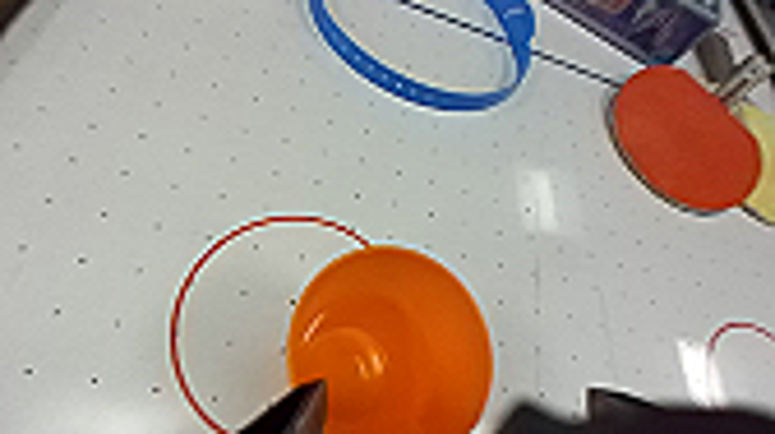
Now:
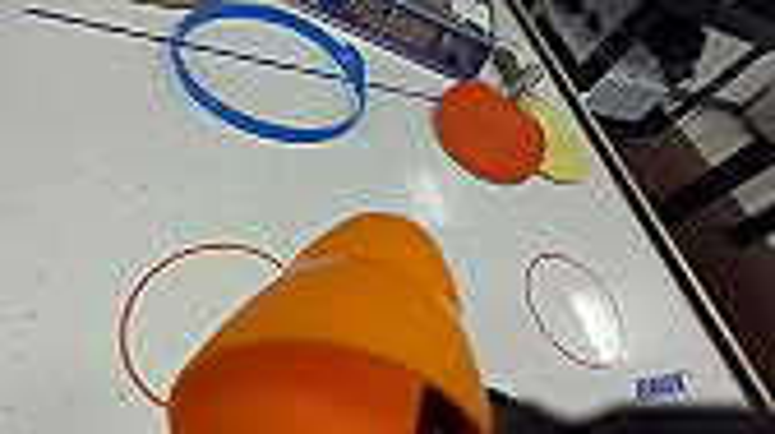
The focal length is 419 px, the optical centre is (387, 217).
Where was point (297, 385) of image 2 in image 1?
out of view
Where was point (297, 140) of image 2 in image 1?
[432, 105]
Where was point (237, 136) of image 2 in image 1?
[363, 87]
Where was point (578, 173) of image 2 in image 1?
out of view
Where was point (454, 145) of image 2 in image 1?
[630, 146]
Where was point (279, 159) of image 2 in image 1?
[406, 123]
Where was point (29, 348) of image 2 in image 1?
[70, 300]
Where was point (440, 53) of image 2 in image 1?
[633, 25]
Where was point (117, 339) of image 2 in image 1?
[170, 313]
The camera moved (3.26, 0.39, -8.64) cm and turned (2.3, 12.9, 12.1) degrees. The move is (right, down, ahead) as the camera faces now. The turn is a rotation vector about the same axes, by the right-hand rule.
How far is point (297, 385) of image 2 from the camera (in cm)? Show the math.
In image 1: out of view, so can't triangulate
Depth ~ 11.8 cm
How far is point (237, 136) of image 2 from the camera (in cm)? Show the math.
In image 1: (363, 87)
Lens distortion: small
Without the rotation = (363, 87) rotated by (-2.3, -12.9, -12.1) degrees = (241, 118)
Parallax in y = 118 - 136 = -18 px
Pixels from centre = 118 - 217 = -99 px
Depth = (focal length * move down - pixels from centre * move ahead) / parallax = (419 * 0.39 - (-99) * (-8.64)) / (-18) = (163.41 - 855.36) / (-18) = -691.95 / (-18) = 38.4 cm
